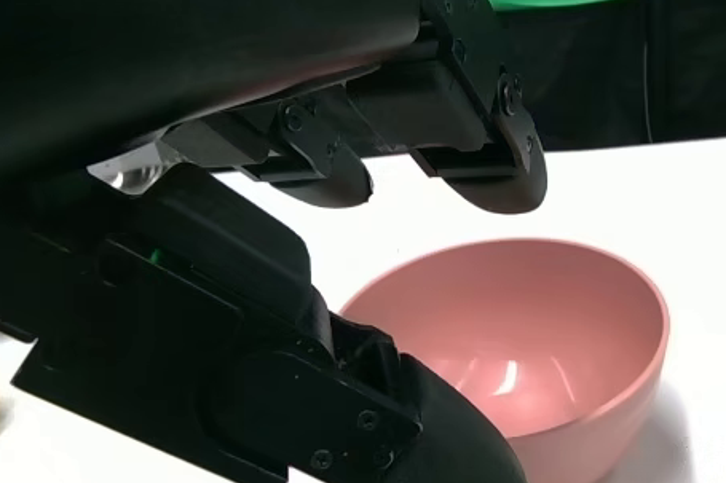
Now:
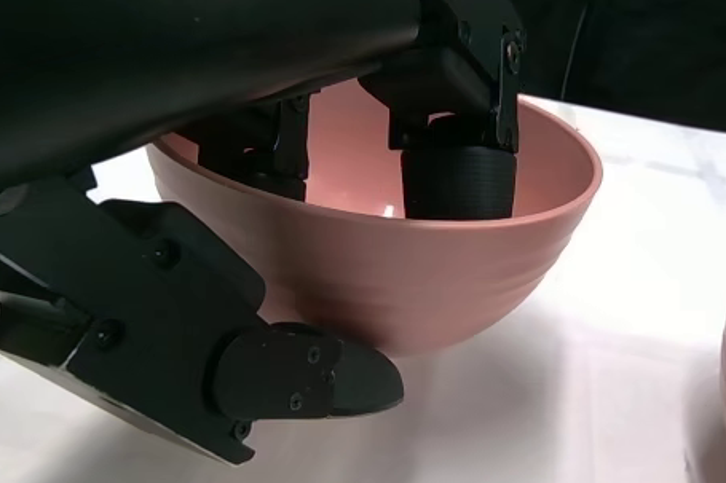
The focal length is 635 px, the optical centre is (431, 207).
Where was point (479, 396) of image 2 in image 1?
[656, 430]
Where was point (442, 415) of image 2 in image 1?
[630, 453]
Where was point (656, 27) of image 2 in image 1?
[720, 40]
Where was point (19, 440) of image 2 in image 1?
out of view
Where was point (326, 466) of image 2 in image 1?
out of view
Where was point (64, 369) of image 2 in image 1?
on the gripper
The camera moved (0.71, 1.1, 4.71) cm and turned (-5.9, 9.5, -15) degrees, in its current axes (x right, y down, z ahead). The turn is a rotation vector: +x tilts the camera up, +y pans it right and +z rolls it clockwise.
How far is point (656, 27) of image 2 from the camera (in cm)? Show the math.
In image 1: (720, 40)
Lens distortion: small
With the camera's turn undone = (720, 40) rotated by (5.9, -9.5, 15) degrees = (647, 47)
Parallax in y = 47 - 27 = 20 px
Pixels from centre = 47 - 207 = -160 px
Depth = (focal length · move down - pixels from centre · move ahead) / parallax = (635 · 1.1 - (-160) · 4.71) / 20 = (698.5 - (-753.6)) / 20 = 1452.1 / 20 = 72.6 cm
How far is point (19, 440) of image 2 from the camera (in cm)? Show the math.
In image 1: out of view, so can't triangulate
Depth ≈ 15.8 cm
